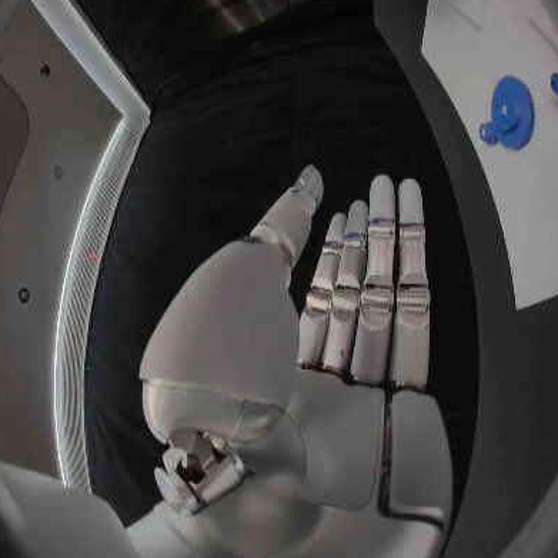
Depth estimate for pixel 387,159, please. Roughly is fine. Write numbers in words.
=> Sixty-two centimetres
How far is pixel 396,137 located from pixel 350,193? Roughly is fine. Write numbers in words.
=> Thirty-two centimetres
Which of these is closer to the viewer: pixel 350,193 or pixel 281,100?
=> Pixel 350,193
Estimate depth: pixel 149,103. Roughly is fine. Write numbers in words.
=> One hundred twenty-four centimetres
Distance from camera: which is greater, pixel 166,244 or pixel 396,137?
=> Pixel 166,244
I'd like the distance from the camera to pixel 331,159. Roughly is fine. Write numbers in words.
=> Seventy centimetres
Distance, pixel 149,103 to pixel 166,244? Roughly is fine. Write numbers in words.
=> One hundred thirty-six centimetres
